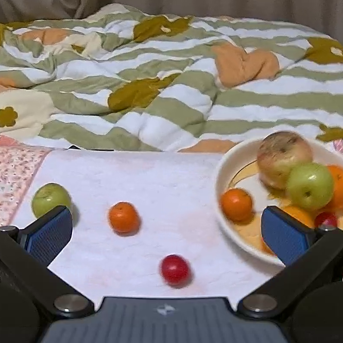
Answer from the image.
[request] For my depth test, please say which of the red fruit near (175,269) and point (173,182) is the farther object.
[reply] point (173,182)
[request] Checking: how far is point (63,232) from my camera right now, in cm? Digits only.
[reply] 12
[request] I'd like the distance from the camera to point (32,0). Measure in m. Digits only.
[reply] 1.23
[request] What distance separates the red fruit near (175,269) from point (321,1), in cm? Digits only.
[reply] 143
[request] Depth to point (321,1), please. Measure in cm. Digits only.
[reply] 122
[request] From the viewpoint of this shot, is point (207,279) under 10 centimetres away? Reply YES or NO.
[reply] NO.
